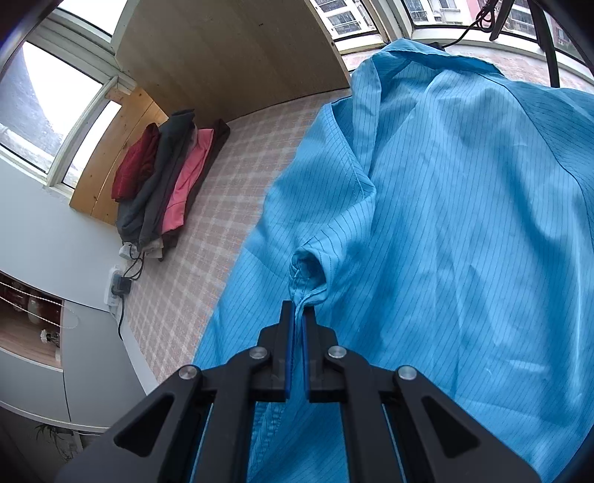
Of the shirt near (464, 223) and the charger near (119, 286), the camera is closer to the shirt.
In this image, the depth of point (242, 187) is roughly 12.5in.
The camera sees point (339, 362) at a depth of 2.9in.
As far as I can tell, point (382, 216) is 6.4in from the camera.
Relative to the camera, point (411, 379) sits at a depth of 2.4in.
The depth at point (288, 96) is 13.0in.
Of point (379, 376) and point (441, 203), the one nearer the lens is point (379, 376).
